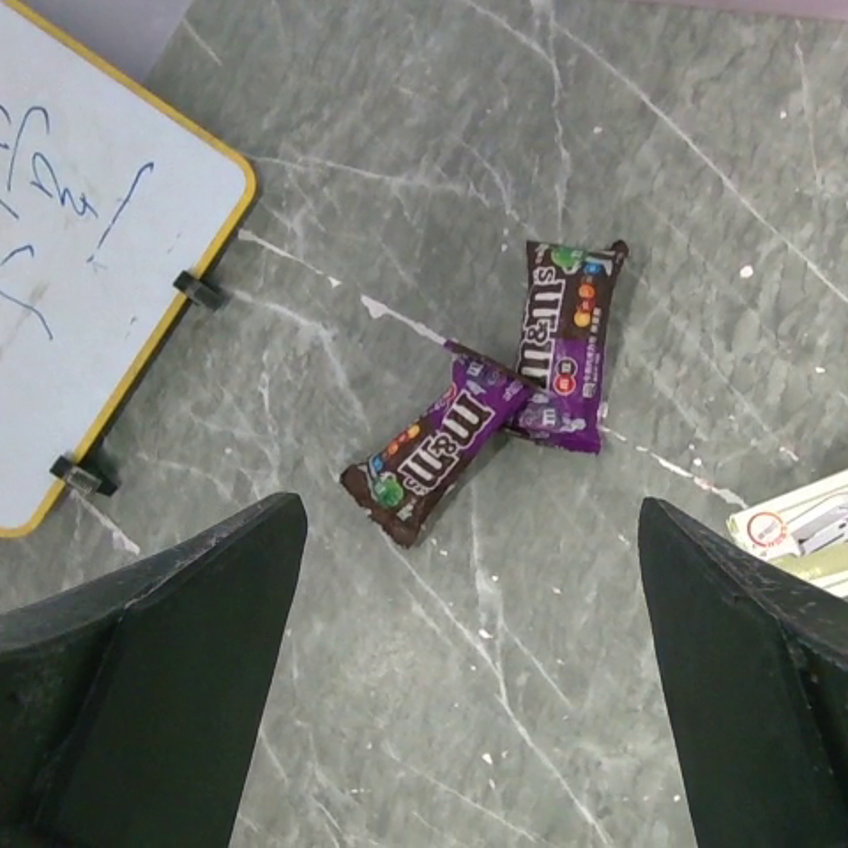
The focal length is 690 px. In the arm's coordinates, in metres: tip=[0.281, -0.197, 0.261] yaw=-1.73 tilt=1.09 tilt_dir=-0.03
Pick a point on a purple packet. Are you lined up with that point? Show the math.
Purple packet: at (571, 281)
Where the gripper would land, going straight down: (618, 549)
Offset right in the image ~ -0.018 m
Offset up in the image ~ 0.147 m
Image right, in the arm's axes = (cos(yaw), sin(yaw)) = (cos(-1.73), sin(-1.73)) = (-0.159, -0.987)
Image up, in the arm's axes = (-sin(yaw), cos(yaw)) = (0.987, -0.159)
Move = offset right * image right + offset up * image up = -0.018 * (-0.159, -0.987) + 0.147 * (0.987, -0.159) = (0.148, -0.006) m
Goal = tip + move = (0.281, -0.197) + (0.148, -0.006) = (0.429, -0.203) m
Length of the move = sqrt(0.148**2 + (-0.006)**2) = 0.148 m
Lined up (within 0.02 m)? 0.148 >= 0.02, so no
